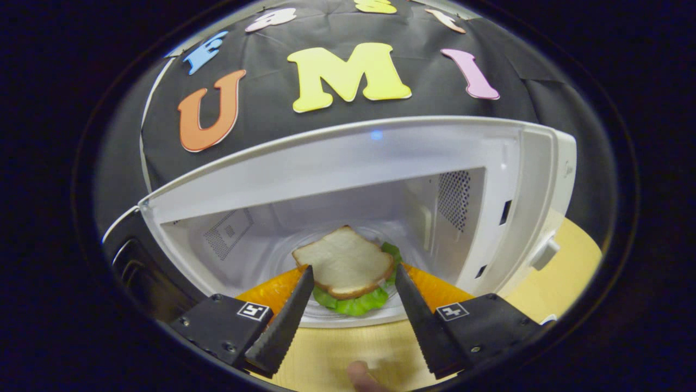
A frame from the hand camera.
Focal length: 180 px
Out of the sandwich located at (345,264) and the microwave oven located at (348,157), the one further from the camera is the sandwich.
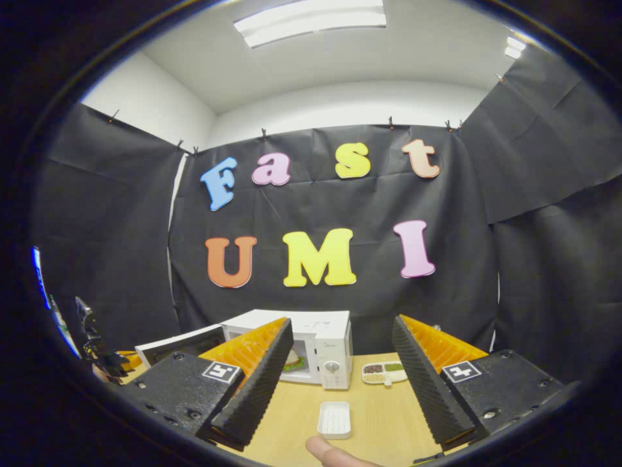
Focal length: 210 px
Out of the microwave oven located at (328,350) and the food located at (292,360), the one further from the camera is the food.
